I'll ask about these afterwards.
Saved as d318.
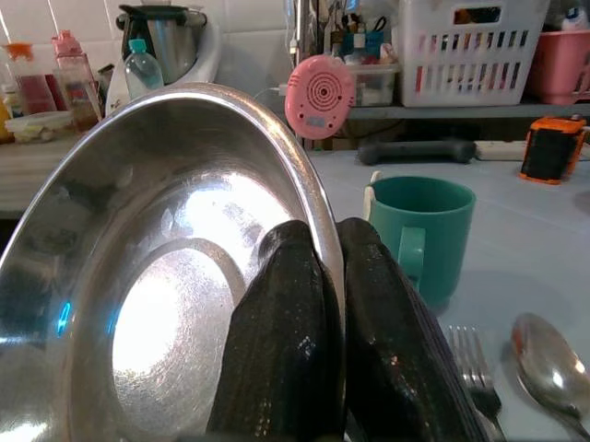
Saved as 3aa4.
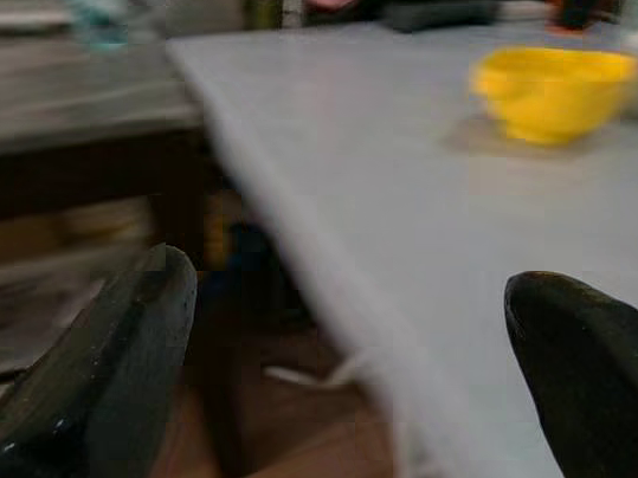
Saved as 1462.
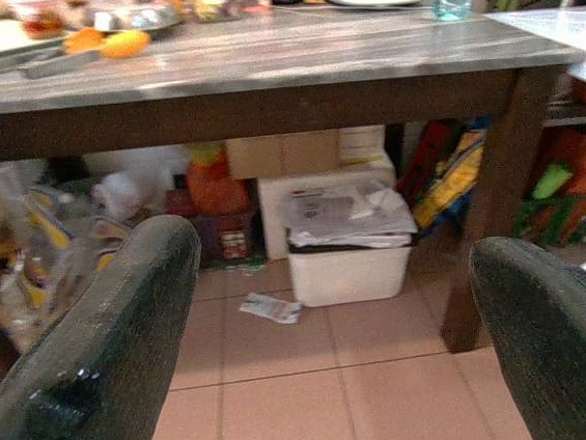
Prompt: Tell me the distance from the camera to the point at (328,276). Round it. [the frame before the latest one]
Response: 30 cm.

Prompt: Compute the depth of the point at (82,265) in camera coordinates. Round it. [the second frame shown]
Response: 96 cm.

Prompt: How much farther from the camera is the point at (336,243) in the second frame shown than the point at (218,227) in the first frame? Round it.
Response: 15 cm.

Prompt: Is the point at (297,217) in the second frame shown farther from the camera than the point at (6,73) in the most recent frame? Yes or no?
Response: No.

